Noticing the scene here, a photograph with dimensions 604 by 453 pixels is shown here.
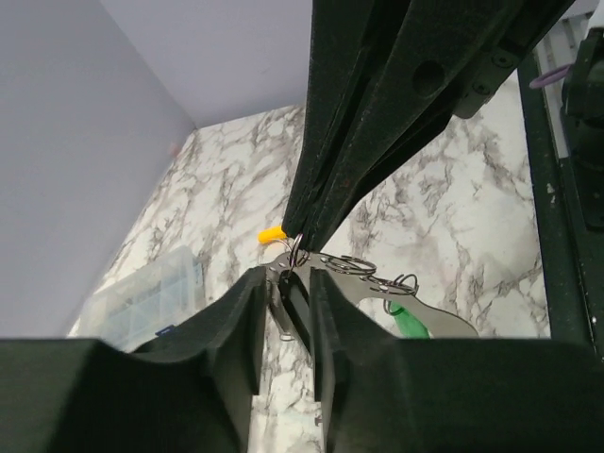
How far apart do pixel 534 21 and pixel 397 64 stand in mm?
45

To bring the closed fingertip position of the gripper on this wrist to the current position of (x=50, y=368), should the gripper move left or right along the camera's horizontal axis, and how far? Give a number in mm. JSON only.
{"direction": "left", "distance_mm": 16}

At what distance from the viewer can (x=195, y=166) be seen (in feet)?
2.622

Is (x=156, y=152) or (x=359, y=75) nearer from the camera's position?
(x=359, y=75)

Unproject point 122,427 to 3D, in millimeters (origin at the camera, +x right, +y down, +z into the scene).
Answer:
(-21, 22, 41)

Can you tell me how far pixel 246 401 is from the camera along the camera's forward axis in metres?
0.105

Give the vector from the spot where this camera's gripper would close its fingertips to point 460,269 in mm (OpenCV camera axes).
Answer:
(177, 23, 257)

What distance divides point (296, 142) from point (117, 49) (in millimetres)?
430

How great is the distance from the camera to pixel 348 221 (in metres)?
0.516

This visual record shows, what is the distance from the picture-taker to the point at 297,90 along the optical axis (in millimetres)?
788

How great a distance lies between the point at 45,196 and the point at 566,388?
75.3cm

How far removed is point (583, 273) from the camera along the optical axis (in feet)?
1.158

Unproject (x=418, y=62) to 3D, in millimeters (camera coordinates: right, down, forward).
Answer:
(28, -42, 91)

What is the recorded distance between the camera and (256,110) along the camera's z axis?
86.0 cm

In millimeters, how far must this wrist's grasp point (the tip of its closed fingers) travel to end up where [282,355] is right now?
310

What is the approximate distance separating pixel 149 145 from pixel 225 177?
0.230 metres

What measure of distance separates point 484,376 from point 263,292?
0.115m

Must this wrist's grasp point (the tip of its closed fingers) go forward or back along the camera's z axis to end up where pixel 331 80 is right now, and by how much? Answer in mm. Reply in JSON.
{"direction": "back", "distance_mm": 43}

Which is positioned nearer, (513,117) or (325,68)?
(325,68)

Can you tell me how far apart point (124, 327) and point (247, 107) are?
1.831 feet

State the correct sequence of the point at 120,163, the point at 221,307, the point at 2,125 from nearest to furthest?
the point at 221,307, the point at 2,125, the point at 120,163

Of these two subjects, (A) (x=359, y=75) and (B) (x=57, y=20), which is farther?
(B) (x=57, y=20)

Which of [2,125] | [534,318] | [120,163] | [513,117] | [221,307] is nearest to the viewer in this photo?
[221,307]

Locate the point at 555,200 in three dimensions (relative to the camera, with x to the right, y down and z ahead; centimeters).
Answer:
(28.2, -3.4, 41.2)

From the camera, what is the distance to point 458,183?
0.478 meters

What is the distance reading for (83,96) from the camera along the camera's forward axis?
68.7cm

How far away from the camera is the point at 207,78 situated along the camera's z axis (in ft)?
2.693
